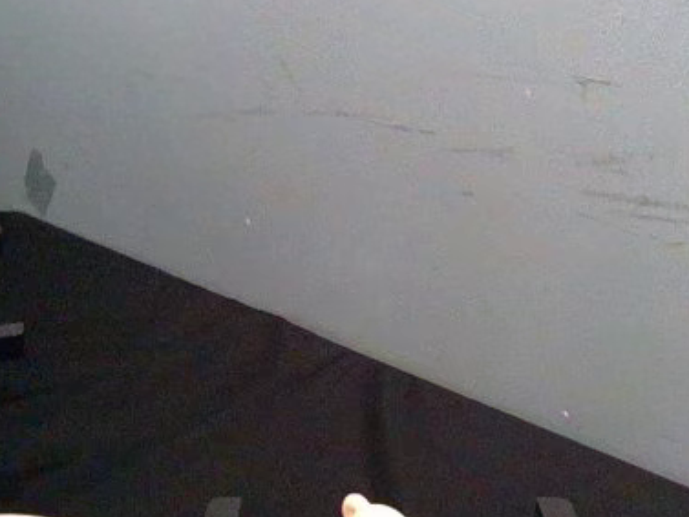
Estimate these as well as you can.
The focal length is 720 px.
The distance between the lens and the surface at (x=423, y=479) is 410 mm.
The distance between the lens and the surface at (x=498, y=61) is 416 mm.
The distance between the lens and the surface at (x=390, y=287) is 522 mm.
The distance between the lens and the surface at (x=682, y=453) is 415 mm.
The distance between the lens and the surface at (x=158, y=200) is 672 mm.
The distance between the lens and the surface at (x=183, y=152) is 626 mm.
